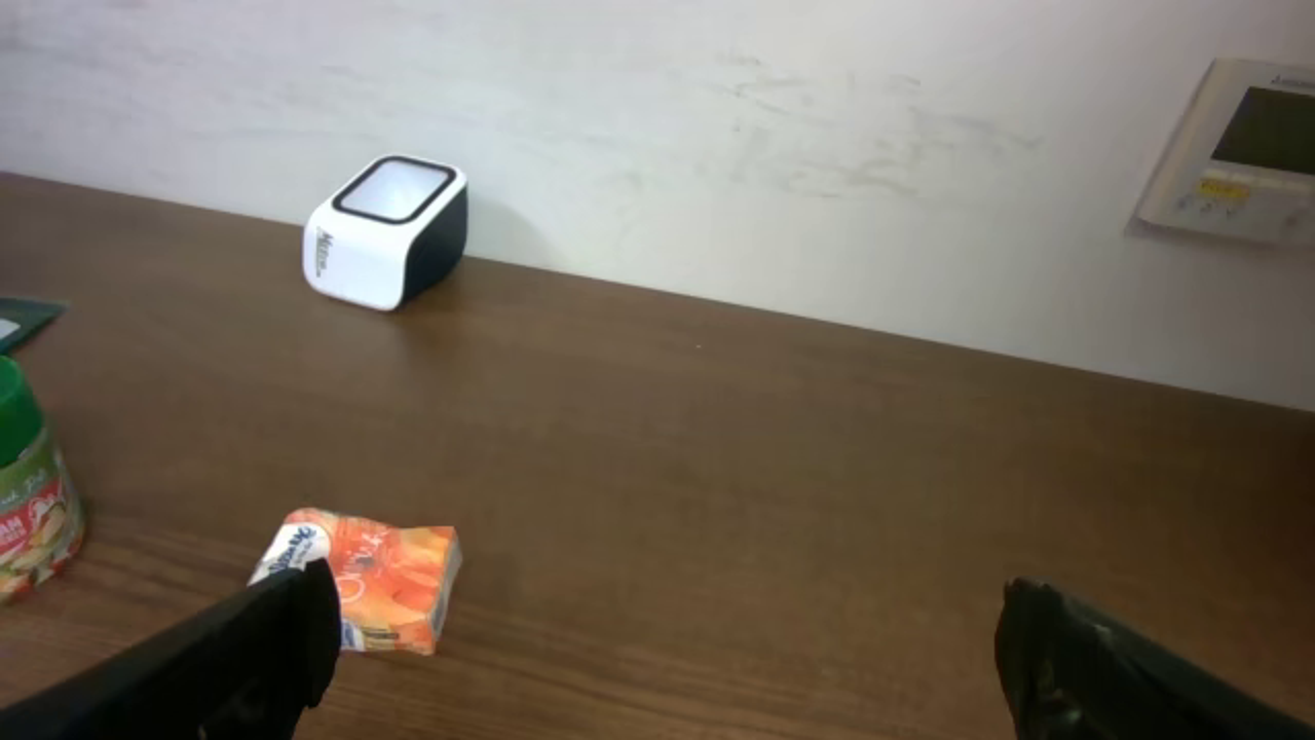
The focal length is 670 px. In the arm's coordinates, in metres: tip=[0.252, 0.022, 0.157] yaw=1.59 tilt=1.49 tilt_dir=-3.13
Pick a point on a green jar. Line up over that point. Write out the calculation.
Green jar: pixel (44, 523)
Where the gripper would land: below the picture
Error right in the picture ≈ -0.230 m
Error up in the picture ≈ 0.135 m
Picture right, in the arm's axes = (cos(yaw), sin(yaw)) = (cos(1.59), sin(1.59)) = (-0.019, 1.000)
Picture up, in the arm's axes = (-sin(yaw), cos(yaw)) = (-1.000, -0.019)
Move = error right × picture right + error up × picture up = -0.230 × (-0.019, 1.000) + 0.135 × (-1.000, -0.019) = (-0.131, -0.233) m
New position = tip + move = (0.252, 0.022) + (-0.131, -0.233) = (0.121, -0.211) m
Distance to move = √((-0.131)² + (-0.233)²) = 0.267 m
Lined up to begin with (within 0.02 m)? 0.267 ≥ 0.02, so no
